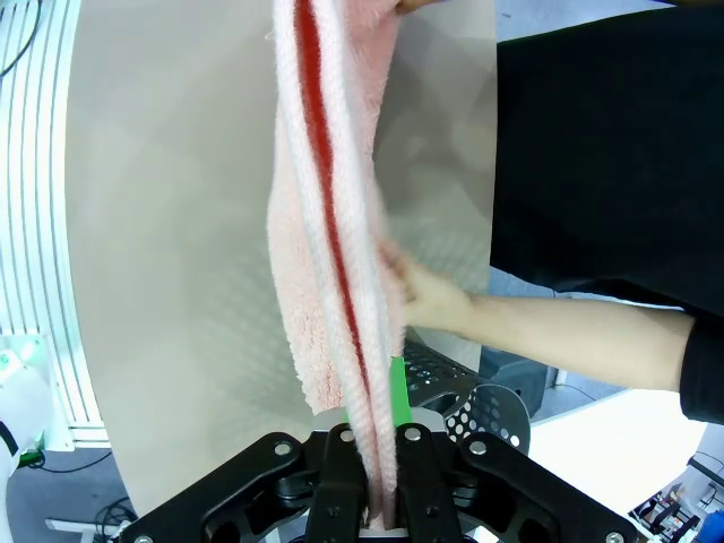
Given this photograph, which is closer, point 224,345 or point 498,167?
point 224,345

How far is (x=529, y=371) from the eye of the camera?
1.316m

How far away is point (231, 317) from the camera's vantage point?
0.512m

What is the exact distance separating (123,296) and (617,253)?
60.6 cm

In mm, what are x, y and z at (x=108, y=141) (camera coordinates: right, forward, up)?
(-313, 412, 168)

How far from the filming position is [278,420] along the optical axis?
567mm

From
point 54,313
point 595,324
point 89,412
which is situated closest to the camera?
point 595,324

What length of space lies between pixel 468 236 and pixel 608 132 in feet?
0.858

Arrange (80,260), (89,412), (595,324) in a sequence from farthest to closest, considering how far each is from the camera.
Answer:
(89,412), (80,260), (595,324)

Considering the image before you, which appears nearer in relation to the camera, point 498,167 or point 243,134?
point 243,134

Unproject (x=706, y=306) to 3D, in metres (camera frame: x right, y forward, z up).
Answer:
(0.354, 0.315, -0.028)

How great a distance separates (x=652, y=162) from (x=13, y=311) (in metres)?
0.946

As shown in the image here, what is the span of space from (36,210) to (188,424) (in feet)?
1.406

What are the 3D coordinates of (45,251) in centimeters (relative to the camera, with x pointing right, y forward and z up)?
(-52.3, 52.7, 4.5)

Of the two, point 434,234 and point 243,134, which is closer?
point 243,134

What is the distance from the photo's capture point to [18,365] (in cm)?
51.6

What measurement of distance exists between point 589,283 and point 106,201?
2.055 ft

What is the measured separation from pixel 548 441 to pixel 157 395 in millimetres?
765

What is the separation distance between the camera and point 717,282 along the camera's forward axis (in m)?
0.292

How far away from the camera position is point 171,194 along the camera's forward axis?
17.87 inches

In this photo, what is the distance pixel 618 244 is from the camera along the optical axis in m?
0.406

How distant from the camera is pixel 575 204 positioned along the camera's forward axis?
455 millimetres

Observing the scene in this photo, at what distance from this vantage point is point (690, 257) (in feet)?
1.039
